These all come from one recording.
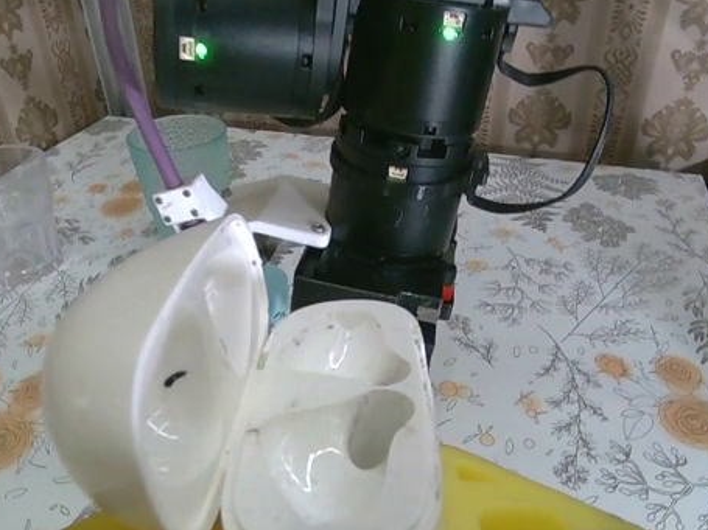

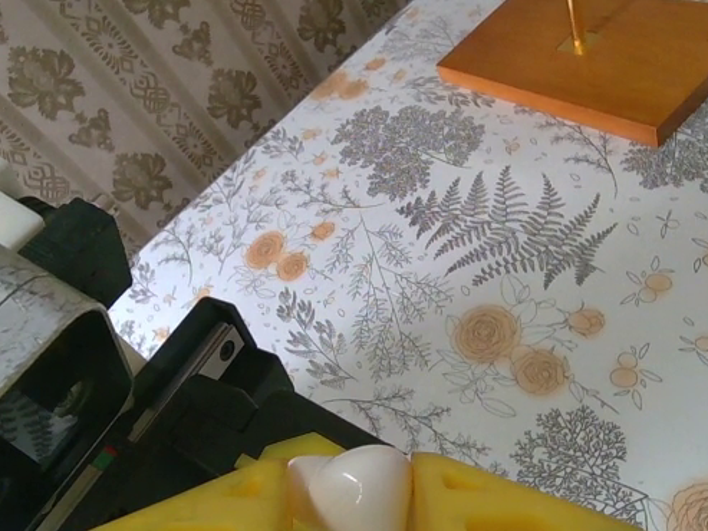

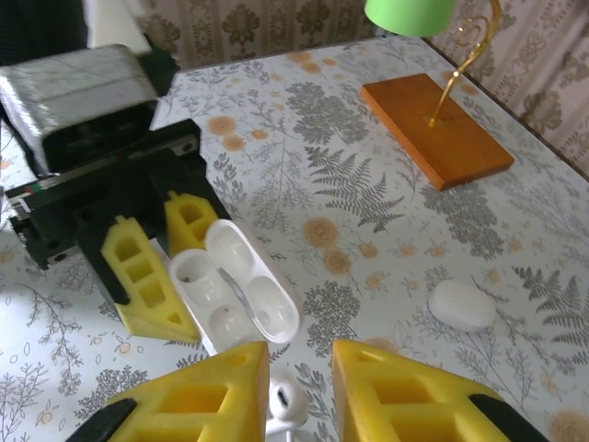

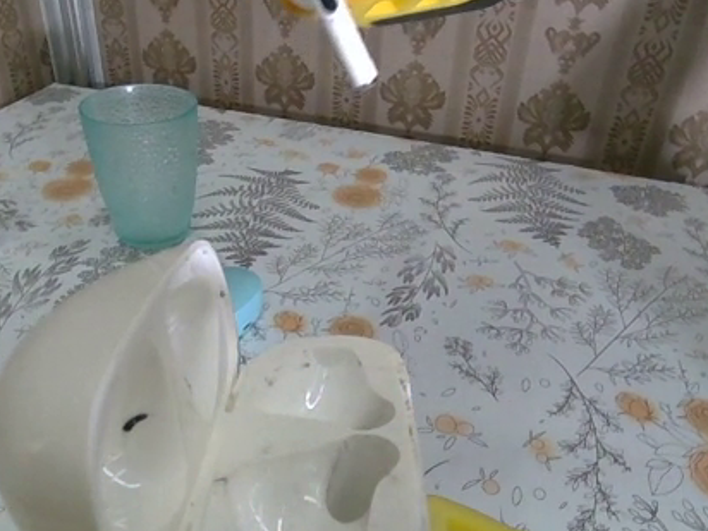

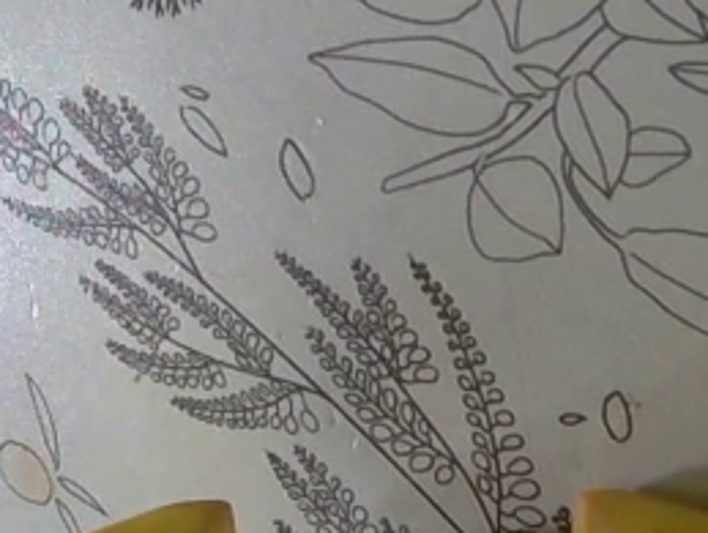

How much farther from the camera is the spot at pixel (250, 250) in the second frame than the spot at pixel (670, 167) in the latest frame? 41.1 cm
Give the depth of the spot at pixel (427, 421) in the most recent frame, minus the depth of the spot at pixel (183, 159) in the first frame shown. -34.4 cm
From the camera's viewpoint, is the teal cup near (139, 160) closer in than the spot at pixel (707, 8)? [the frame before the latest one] yes
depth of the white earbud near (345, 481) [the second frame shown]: 8.1 cm
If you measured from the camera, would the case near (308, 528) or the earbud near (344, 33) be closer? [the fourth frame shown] the case
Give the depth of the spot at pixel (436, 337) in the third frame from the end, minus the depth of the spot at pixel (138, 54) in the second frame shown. -22.5 cm
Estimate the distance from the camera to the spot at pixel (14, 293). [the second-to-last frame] 41.9 cm
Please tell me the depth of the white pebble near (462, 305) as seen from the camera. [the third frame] 33.8 cm
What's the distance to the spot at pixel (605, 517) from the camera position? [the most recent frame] 8.7 cm
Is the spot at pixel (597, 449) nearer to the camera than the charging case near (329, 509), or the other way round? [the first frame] the charging case near (329, 509)
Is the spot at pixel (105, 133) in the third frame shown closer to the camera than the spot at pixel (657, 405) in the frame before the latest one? yes
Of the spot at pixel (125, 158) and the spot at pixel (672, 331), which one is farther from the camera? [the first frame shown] the spot at pixel (125, 158)
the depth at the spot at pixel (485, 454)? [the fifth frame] 9.8 cm
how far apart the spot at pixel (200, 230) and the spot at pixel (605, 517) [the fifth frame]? 4.5 cm
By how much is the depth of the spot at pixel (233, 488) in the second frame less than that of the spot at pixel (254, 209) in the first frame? 19.1 cm
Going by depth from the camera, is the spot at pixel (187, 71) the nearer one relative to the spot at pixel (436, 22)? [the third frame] no
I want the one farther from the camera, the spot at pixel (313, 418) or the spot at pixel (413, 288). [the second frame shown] the spot at pixel (413, 288)
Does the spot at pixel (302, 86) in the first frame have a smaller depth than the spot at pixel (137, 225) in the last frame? no
